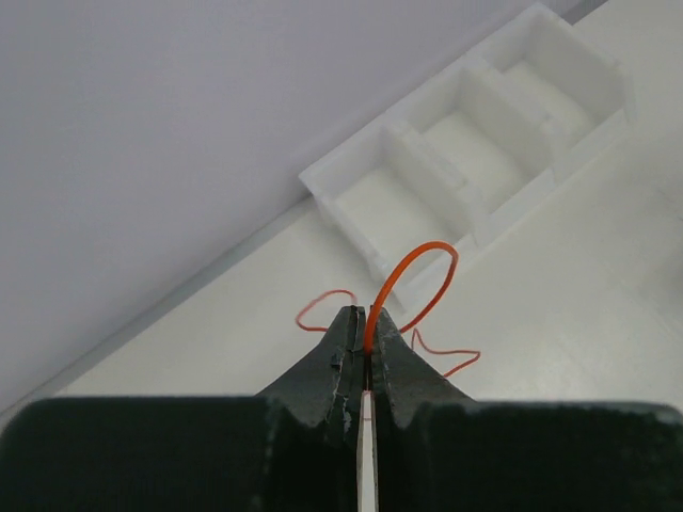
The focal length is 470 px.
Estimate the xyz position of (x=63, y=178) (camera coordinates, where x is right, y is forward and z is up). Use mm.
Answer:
(-217, 368, 61)

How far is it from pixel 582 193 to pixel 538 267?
11.2cm

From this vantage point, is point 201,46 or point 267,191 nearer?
point 201,46

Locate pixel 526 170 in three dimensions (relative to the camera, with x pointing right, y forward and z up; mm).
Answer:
(229, 546, 108)

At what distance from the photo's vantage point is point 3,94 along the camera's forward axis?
0.966 feet

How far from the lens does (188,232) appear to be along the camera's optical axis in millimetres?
511

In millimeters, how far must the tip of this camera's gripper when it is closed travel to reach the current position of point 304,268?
408

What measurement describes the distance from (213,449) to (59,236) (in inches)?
17.77

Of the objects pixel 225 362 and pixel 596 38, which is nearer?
pixel 225 362

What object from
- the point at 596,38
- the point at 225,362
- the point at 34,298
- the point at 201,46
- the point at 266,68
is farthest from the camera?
the point at 596,38

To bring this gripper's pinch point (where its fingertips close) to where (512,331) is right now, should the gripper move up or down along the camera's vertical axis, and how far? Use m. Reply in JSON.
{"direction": "down", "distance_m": 0.066}

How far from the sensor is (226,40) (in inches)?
13.93

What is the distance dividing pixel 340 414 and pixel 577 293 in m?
0.504

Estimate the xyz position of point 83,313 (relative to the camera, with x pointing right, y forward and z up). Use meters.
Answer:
(-0.279, 0.510, -0.061)

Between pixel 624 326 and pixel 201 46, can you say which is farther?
pixel 624 326

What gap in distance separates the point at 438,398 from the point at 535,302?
1.547ft

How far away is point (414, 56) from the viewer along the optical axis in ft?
1.624

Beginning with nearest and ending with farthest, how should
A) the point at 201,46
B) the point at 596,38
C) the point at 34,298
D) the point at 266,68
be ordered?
1. the point at 201,46
2. the point at 266,68
3. the point at 34,298
4. the point at 596,38

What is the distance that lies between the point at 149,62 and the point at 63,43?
5.6 centimetres

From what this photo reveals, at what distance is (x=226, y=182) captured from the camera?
1.587 feet

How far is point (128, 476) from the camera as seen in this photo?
1.14 inches

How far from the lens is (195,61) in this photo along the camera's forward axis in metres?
0.354

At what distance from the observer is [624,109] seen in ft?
1.746

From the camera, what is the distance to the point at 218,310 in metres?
0.552

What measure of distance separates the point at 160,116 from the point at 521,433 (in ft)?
1.312

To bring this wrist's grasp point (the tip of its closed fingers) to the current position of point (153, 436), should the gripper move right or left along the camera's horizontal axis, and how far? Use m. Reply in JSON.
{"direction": "left", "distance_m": 0.022}

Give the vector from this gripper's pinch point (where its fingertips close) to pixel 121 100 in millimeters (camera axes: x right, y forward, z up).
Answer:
(-171, 195, 131)
